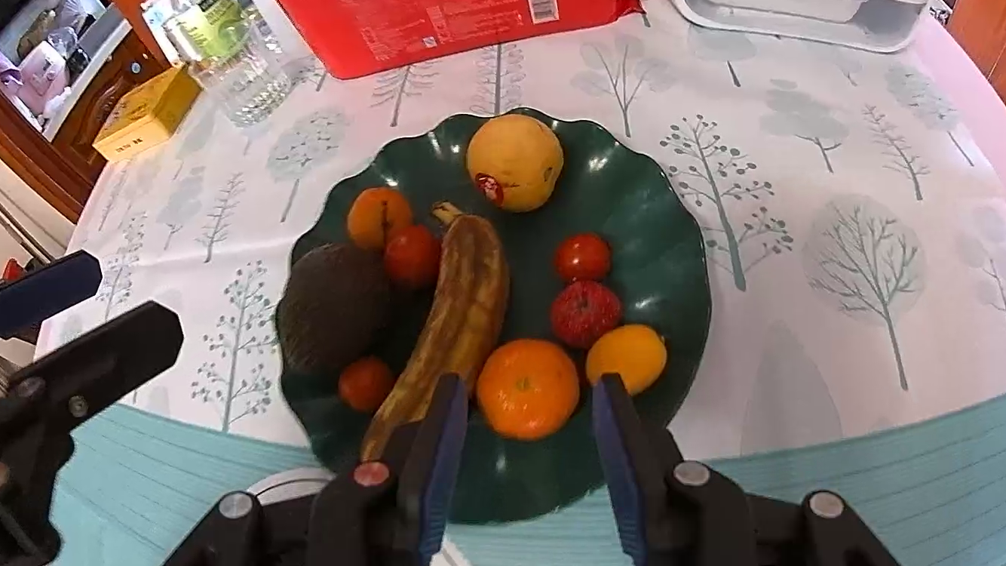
Compared with the dark green plate located at [612, 191], is the avocado further right or left in the photo?
Left
To bring the banana to the dark green plate located at [612, 191], should the robot move it toward the left or the right side of the image?
Right
left or right: which way does the big yellow pomelo-like fruit located at [512, 160] go to reach the avocado?
Left
Imagine someone sliding the avocado over to the small red fruit located at [587, 310]. Right or left, in the image?
Right
Is the big yellow pomelo-like fruit located at [512, 160] wider than a width of 10 cm? (yes/no)
No
In the displayed image, does the banana lie down or up relative to the big yellow pomelo-like fruit located at [512, 160]?
Down
In the image, to move the dark green plate located at [612, 191] to the avocado, is the direction down or up?
Down
